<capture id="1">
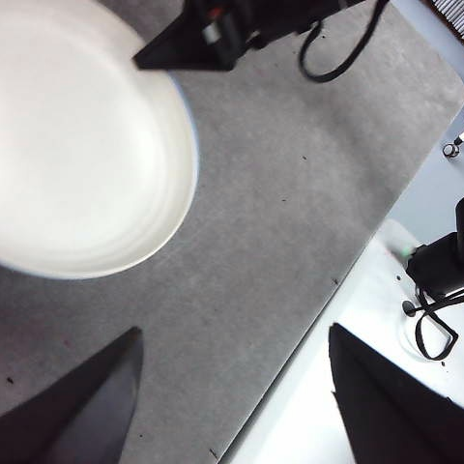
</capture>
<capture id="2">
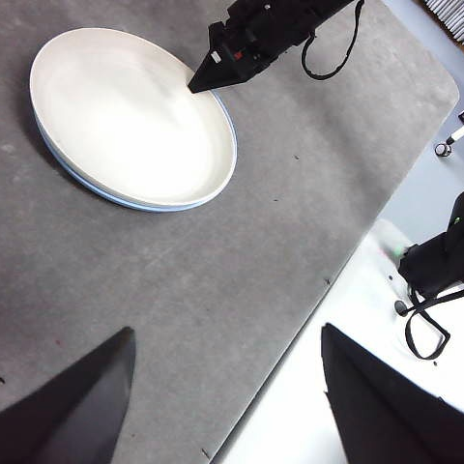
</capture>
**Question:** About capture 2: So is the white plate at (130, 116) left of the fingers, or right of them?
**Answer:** left

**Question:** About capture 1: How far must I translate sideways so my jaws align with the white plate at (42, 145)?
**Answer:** left by 13.8 cm

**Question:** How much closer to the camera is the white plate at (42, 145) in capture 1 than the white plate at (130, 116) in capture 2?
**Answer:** 13.7 cm

